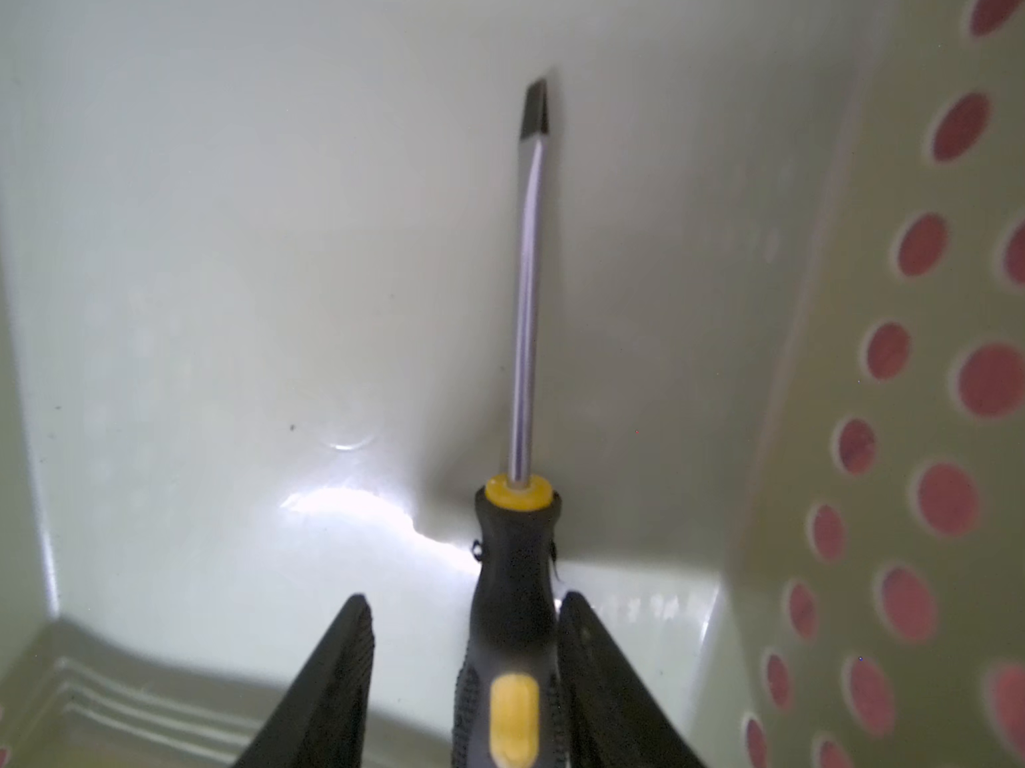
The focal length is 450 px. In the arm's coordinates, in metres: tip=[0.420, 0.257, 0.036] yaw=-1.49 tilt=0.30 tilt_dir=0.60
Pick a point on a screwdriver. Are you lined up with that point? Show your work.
Screwdriver: pixel (509, 724)
Going straight down, the gripper lands at: (477, 625)
Gap right in the image ≈ 0.008 m
Gap up in the image ≈ -0.008 m
Image right, in the arm's axes = (cos(yaw), sin(yaw)) = (cos(-1.49), sin(-1.49)) = (0.081, -0.997)
Image up, in the arm's axes = (-sin(yaw), cos(yaw)) = (0.997, 0.081)
Move = gap right · image right + gap up · image up = 0.008 · (0.081, -0.997) + (-0.008) · (0.997, 0.081) = (-0.007, -0.009) m
Target = tip + move = (0.420, 0.257) + (-0.007, -0.009) = (0.413, 0.248) m
Length of the move = √((-0.007)² + (-0.009)²) = 0.011 m
Lined up (within 0.02 m)? 0.011 < 0.02, so yes
